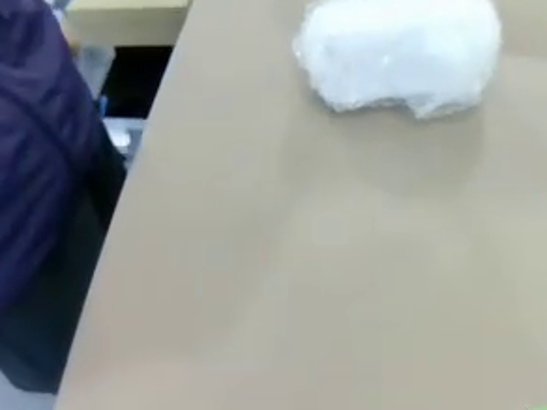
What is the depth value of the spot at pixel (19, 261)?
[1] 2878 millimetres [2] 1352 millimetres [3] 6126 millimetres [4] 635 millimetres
[4]
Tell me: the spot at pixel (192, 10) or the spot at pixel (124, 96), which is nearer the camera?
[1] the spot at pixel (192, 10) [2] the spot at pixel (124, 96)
[1]
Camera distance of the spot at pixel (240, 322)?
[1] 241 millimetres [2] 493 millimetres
[2]
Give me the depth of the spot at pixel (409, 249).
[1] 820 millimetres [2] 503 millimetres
[2]
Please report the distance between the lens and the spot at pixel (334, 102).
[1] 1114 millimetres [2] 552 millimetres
[2]
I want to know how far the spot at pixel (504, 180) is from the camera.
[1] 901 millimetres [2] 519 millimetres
[2]
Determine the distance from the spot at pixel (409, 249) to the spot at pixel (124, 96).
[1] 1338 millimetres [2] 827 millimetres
[1]
